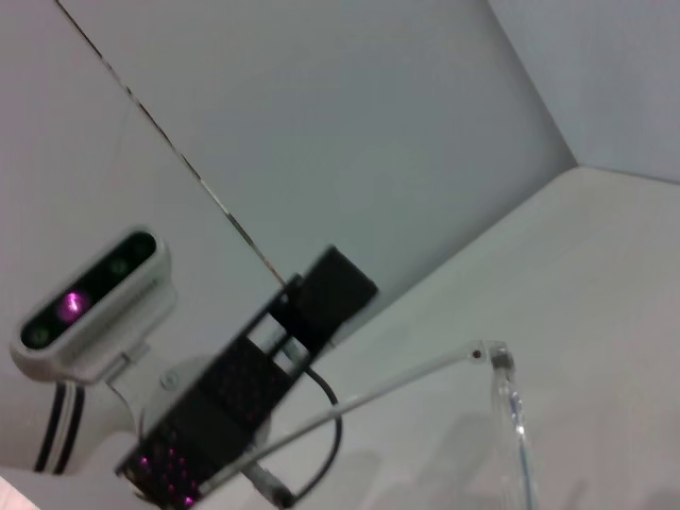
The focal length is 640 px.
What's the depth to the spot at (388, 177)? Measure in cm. 69.5 cm
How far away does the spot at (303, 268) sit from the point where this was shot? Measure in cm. 69.3 cm
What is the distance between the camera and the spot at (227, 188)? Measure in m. 0.643 m
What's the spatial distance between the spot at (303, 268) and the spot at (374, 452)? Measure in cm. 21.8 cm
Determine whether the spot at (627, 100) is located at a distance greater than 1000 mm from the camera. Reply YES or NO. NO
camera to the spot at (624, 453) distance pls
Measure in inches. 16.4 in
